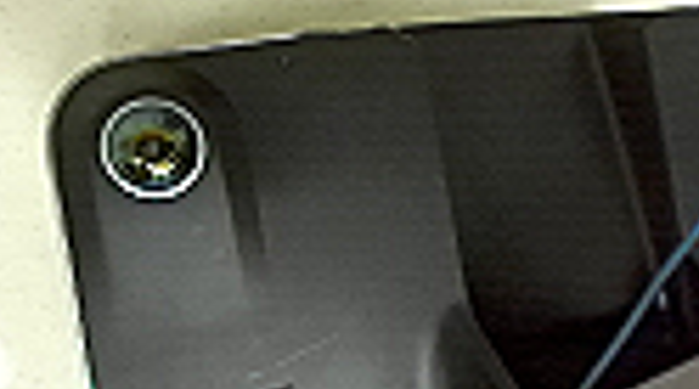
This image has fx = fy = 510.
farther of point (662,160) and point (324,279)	Point (662,160)
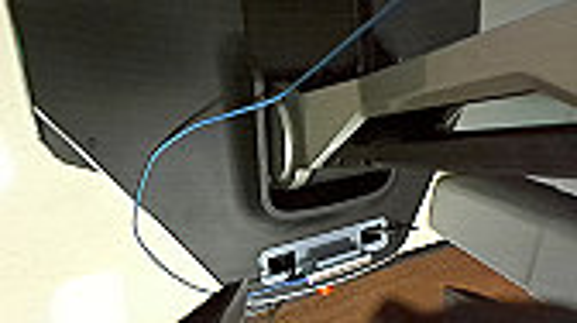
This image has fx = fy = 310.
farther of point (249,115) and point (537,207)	Point (537,207)
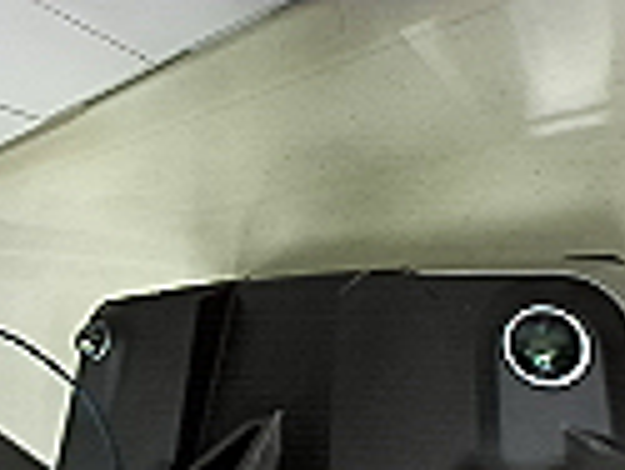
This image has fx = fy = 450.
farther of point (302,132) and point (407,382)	Point (302,132)
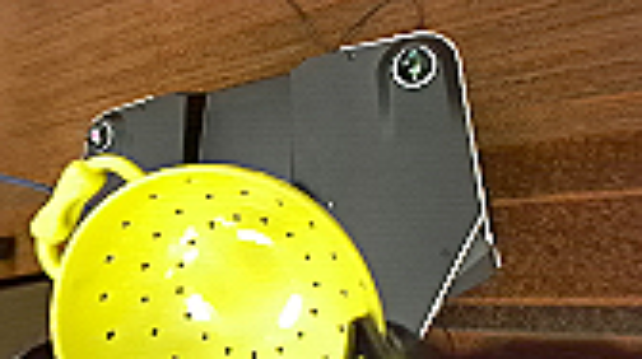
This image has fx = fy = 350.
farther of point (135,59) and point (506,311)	Point (135,59)
